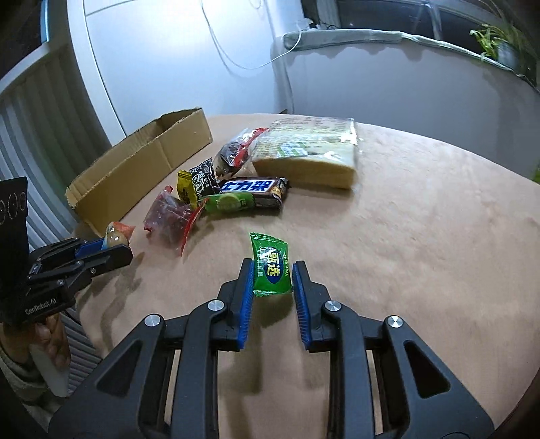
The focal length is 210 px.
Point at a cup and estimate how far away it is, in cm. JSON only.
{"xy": [116, 236], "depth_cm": 13.7}
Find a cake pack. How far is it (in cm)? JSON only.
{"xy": [311, 152], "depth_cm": 18.8}
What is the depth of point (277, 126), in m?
0.227
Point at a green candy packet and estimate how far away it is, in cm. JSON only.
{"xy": [271, 266], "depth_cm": 11.9}
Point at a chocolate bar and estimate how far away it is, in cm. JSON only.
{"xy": [255, 190], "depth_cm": 18.3}
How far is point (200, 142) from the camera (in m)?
0.316
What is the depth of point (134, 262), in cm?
17.1
